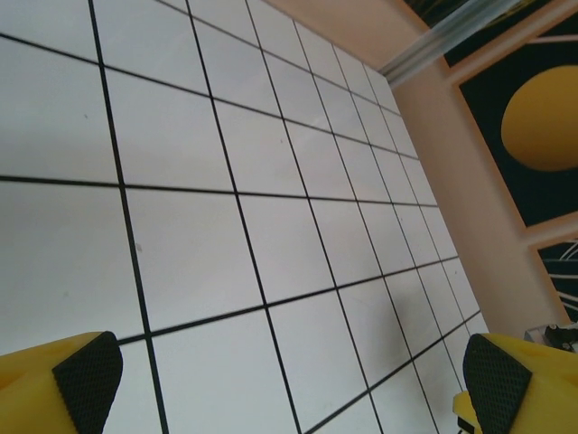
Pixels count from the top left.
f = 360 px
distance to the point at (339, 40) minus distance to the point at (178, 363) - 414 millimetres
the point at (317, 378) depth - 298 millimetres
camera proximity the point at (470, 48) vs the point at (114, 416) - The point at (114, 416)
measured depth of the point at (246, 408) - 243 millimetres
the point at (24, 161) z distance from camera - 204 millimetres
